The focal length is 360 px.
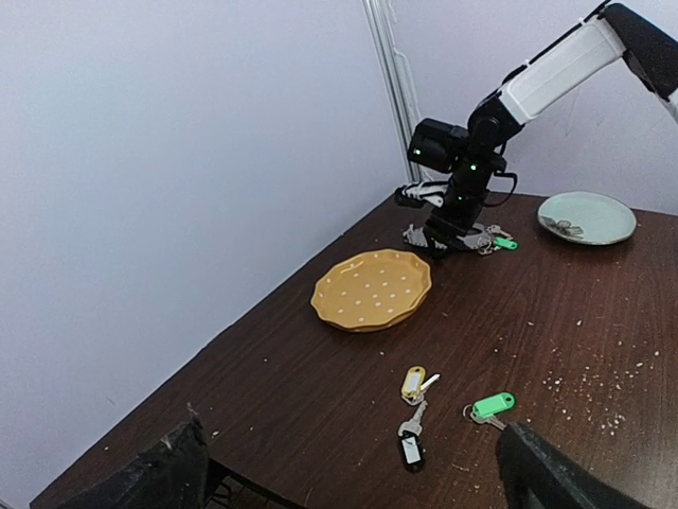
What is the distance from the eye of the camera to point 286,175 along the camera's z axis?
2.165 feet

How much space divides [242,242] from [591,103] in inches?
29.20

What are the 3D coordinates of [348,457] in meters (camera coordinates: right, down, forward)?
(-0.002, 0.209, 0.350)

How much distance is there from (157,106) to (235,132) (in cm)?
14.7

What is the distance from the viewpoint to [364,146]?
2.644 feet

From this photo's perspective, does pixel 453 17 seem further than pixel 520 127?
Yes

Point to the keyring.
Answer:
(504,243)

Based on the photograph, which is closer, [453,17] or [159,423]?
[159,423]

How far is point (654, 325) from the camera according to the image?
1.143 ft

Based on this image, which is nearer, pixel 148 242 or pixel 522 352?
pixel 522 352

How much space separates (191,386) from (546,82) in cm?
66.3

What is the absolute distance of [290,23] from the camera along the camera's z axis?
0.59m

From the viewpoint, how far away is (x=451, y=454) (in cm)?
32.1

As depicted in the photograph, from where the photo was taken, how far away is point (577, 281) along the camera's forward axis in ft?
1.52

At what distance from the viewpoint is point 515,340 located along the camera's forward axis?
1.369 ft

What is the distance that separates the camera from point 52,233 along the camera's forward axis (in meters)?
0.37

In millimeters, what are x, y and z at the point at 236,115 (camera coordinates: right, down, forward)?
(-194, -258, 558)

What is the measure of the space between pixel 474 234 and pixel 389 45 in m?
0.53
